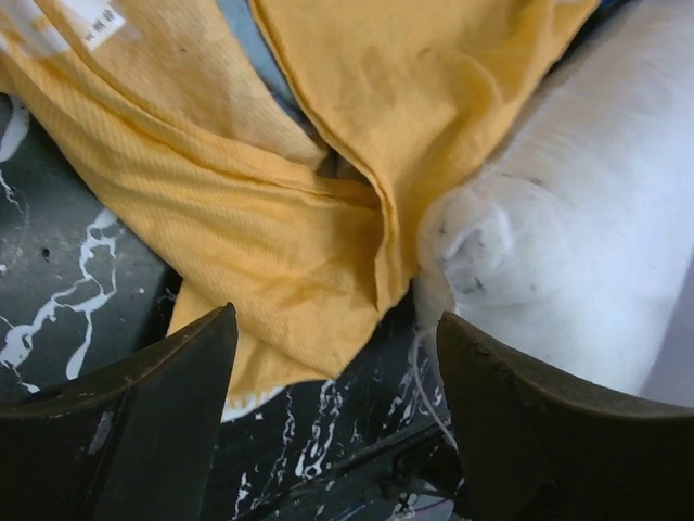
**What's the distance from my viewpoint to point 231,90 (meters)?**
The depth of point 231,90 is 0.180m.

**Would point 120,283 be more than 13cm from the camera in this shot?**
yes

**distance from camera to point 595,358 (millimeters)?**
The z-distance from the camera to point 595,358 is 273mm.

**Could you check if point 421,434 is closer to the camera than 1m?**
yes

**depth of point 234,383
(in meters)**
Point 234,383 has a depth from the camera of 0.259m.

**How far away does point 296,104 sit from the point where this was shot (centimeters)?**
The z-distance from the camera to point 296,104 is 21.1cm.

